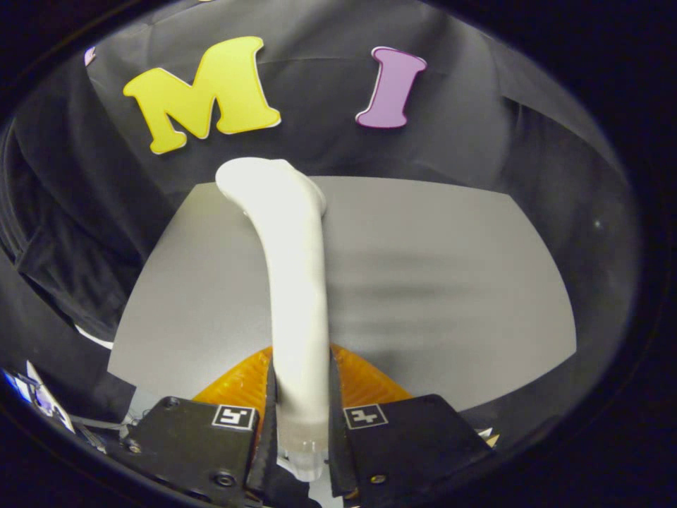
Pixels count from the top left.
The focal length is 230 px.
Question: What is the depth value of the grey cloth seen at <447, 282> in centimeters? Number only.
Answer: 20.5

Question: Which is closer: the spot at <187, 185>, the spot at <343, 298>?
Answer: spot at <343, 298>

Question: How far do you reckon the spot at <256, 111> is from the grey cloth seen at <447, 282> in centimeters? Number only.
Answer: 49.9

